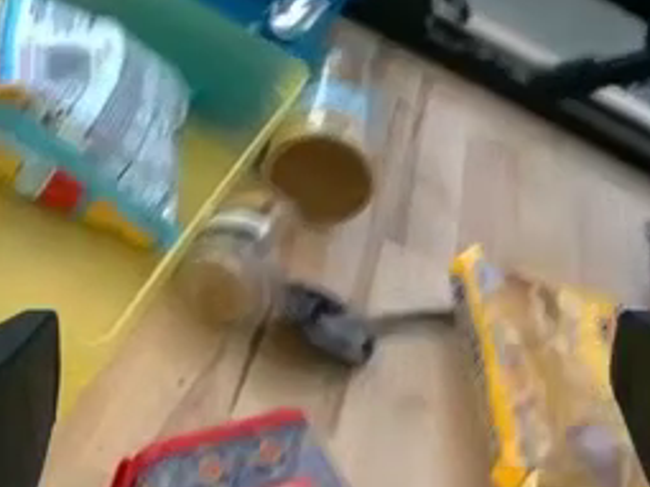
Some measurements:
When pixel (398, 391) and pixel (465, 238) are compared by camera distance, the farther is pixel (465, 238).
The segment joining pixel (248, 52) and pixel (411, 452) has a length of 22.1 cm.
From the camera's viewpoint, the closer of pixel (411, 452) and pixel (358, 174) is pixel (411, 452).
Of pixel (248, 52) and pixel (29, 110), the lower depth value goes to pixel (29, 110).
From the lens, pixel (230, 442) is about 26.1 cm away.
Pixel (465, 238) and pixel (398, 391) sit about 15.4 cm from each other.
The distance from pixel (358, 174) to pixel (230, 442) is 19.4 cm.
